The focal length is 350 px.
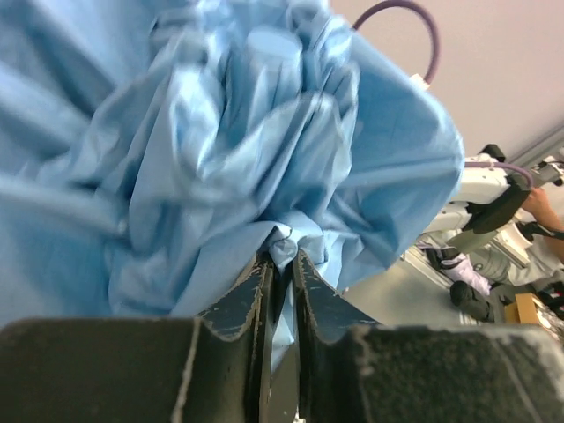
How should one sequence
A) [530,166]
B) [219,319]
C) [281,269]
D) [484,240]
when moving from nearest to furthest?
[219,319] < [281,269] < [530,166] < [484,240]

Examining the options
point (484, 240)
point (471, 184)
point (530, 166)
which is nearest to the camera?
point (471, 184)

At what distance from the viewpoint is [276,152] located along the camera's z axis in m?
0.144

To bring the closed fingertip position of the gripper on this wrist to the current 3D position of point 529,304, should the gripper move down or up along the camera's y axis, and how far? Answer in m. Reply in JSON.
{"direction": "down", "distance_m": 0.727}

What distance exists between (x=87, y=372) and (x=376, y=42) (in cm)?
74.4

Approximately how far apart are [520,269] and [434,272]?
2.406 feet

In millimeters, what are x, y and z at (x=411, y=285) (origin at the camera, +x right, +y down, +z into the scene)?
(302, 176, 834)

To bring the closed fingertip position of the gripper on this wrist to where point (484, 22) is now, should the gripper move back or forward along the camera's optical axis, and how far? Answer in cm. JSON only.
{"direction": "forward", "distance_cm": 44.6}

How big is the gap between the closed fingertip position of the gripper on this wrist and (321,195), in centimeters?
3.3

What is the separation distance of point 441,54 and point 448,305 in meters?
0.593

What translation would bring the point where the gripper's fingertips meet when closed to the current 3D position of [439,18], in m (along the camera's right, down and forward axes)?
(0.273, -0.366, 0.460)

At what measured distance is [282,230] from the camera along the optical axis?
133mm

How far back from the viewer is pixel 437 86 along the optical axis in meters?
0.675

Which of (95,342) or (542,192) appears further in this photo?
(542,192)

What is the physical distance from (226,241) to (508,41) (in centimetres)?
69.3

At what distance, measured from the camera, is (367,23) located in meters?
0.647

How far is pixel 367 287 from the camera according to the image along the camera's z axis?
2.392 feet

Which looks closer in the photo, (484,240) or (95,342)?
(95,342)

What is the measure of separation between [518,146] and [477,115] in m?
0.112

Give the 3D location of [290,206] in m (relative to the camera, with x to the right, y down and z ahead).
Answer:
(0.001, -0.003, 0.156)

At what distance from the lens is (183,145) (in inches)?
5.29

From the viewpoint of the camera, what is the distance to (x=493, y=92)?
0.656 m

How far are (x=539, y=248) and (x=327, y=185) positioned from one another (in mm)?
1519

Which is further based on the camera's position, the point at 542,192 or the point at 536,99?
the point at 542,192

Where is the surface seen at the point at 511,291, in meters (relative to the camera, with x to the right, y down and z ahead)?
(1.974, 0.694, 3.009)

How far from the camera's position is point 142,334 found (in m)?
0.033

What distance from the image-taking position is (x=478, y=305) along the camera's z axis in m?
0.885
